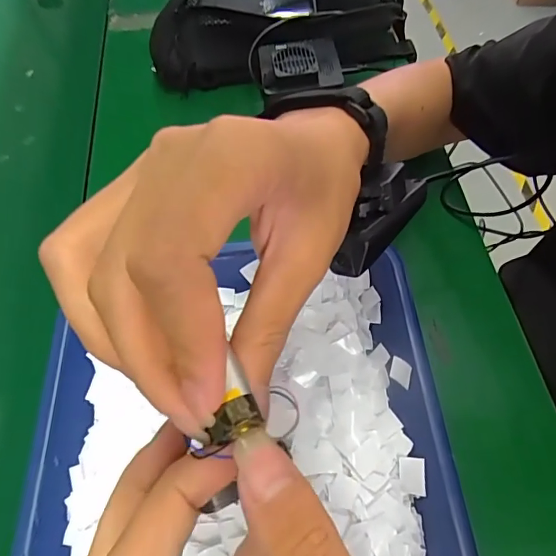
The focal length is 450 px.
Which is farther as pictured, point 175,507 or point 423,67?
point 423,67

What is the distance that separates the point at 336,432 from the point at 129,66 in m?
0.453

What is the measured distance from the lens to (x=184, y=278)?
111 mm

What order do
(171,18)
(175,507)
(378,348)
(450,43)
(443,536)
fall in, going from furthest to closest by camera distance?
(450,43) → (171,18) → (378,348) → (443,536) → (175,507)

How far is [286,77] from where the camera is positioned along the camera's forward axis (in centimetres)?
40.1

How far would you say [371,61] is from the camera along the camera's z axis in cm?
47.2

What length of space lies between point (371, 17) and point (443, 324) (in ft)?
1.072

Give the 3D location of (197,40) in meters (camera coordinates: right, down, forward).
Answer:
(-0.082, -0.247, 0.449)

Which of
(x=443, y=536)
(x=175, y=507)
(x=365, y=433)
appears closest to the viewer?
(x=175, y=507)

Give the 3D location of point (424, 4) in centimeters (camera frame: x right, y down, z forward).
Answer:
(62.1, -115.2, 175.9)

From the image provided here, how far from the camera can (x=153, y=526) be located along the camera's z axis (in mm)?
127

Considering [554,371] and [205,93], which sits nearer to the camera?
[554,371]

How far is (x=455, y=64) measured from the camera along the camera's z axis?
1.070 ft

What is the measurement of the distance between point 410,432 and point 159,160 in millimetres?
235

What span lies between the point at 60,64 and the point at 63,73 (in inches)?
0.81

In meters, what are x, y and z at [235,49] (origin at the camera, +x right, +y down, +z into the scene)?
(-0.044, -0.243, 0.458)

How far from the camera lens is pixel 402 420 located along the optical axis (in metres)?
0.294

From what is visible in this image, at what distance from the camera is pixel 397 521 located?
27.1 cm

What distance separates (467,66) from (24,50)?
1.737ft

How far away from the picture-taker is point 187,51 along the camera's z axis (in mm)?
451

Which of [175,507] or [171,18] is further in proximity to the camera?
[171,18]

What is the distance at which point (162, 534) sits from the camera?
12.6cm

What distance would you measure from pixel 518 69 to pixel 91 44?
1.902ft
